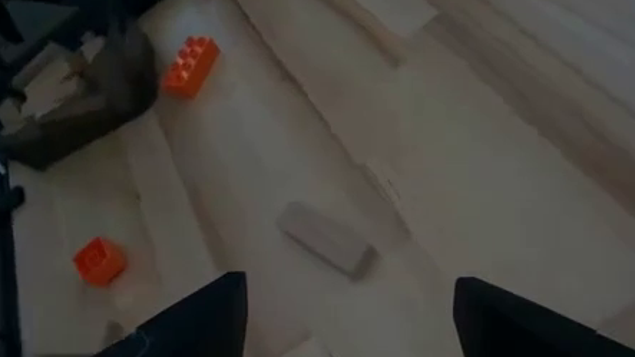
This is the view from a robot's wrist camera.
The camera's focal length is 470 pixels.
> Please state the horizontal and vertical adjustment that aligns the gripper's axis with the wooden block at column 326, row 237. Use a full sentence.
The alignment correction needed for the wooden block at column 326, row 237 in the end effector's frame is 0.001 m to the left and 0.078 m down.
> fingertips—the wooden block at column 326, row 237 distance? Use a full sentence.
Measured from the fingertips, the wooden block at column 326, row 237 is 0.220 m away.
